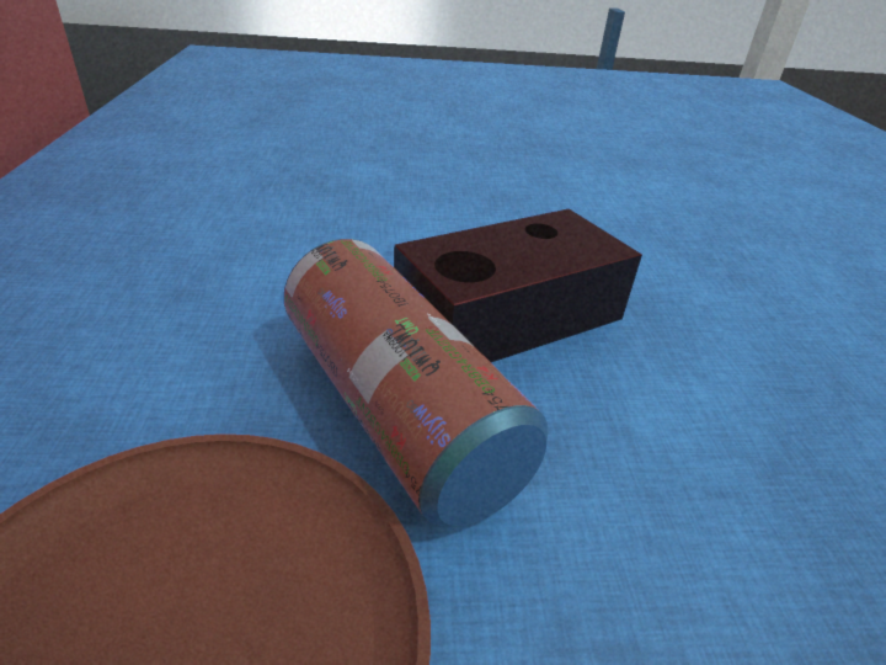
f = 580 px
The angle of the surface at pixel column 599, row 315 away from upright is 0°.
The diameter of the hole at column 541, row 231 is 18 millimetres.
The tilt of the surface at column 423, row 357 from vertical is 77°.
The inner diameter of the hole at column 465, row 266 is 30 millimetres.
